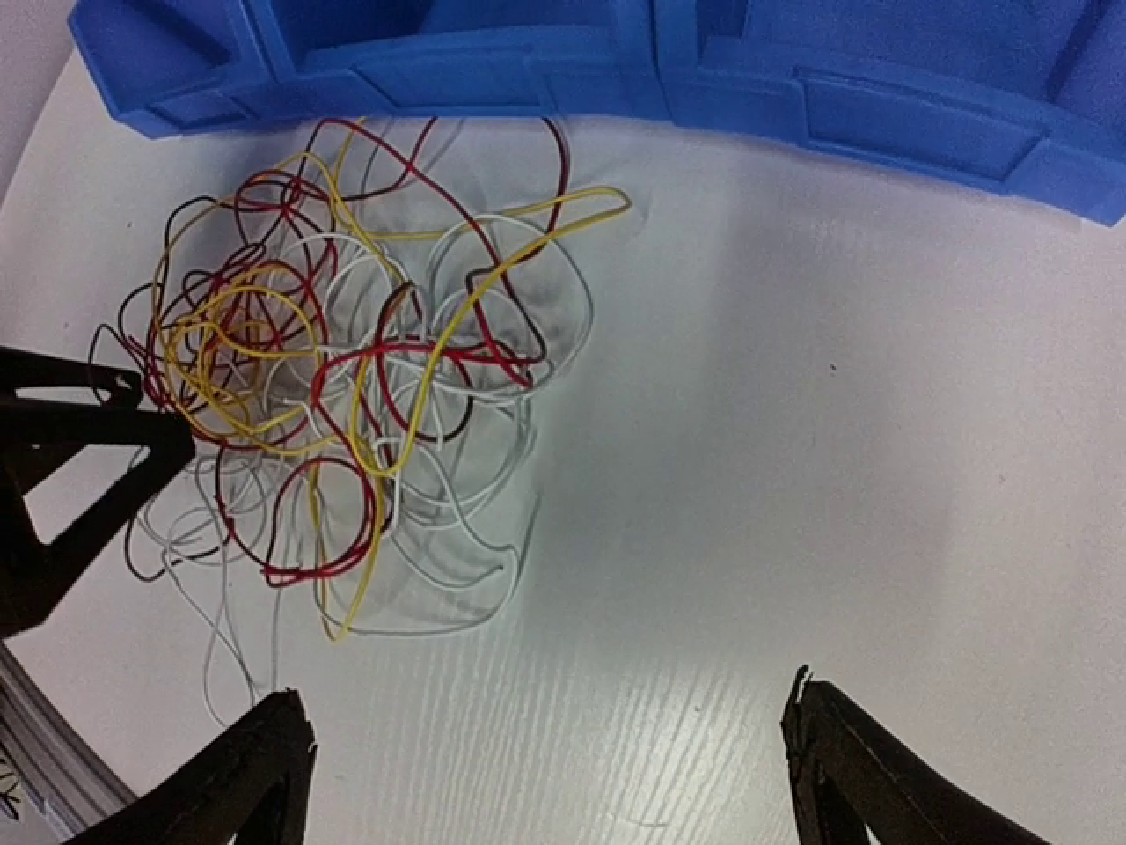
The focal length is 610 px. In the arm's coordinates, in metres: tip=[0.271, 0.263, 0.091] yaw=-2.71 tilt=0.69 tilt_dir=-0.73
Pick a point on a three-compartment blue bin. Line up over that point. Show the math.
Three-compartment blue bin: at (994, 95)
Where the gripper would land: (642, 632)
Gap right in the picture ~ 0.116 m
Gap up in the picture ~ 0.140 m
Picture right, in the arm's axes = (cos(yaw), sin(yaw)) = (cos(-2.71), sin(-2.71)) = (-0.908, -0.418)
Picture up, in the arm's axes = (-sin(yaw), cos(yaw)) = (0.418, -0.908)
Move = gap right * picture right + gap up * picture up = 0.116 * (-0.908, -0.418) + 0.140 * (0.418, -0.908) = (-0.047, -0.176) m
New position = tip + move = (0.271, 0.263) + (-0.047, -0.176) = (0.224, 0.087) m
Length of the move = sqrt((-0.047)**2 + (-0.176)**2) = 0.182 m
Lined up already (within 0.02 m)? 0.182 >= 0.02, so no
